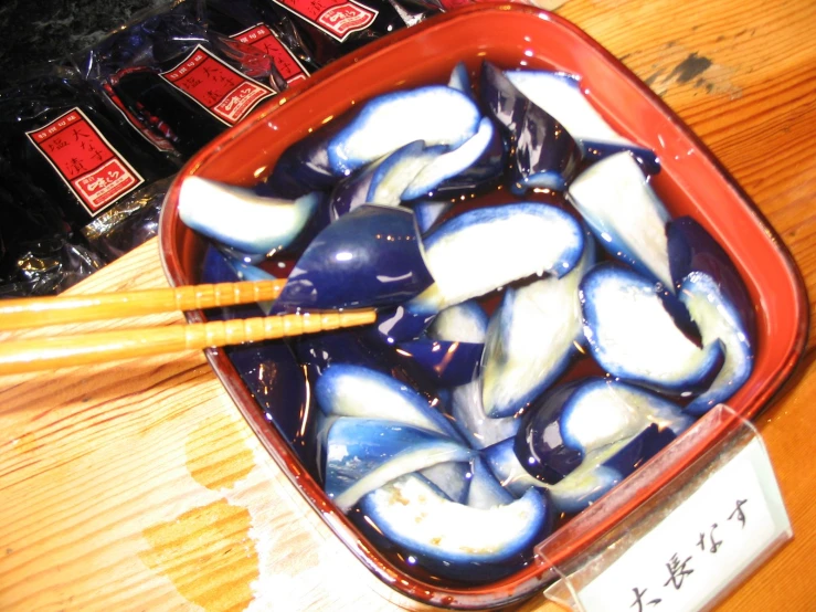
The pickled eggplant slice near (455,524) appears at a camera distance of 274 mm.
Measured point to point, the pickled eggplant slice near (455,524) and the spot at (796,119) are 205 mm apart.
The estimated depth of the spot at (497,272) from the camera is 309 mm.
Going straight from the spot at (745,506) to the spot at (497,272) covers 100 mm.
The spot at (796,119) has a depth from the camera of 365 mm.
